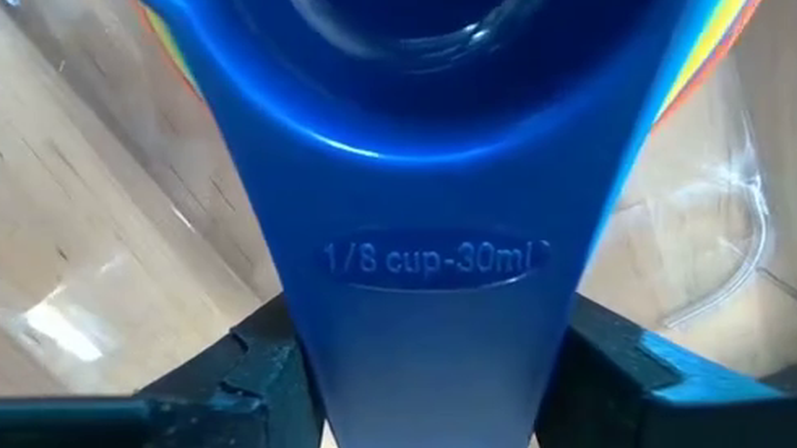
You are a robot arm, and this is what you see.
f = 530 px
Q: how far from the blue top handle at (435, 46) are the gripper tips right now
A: 5.7 cm
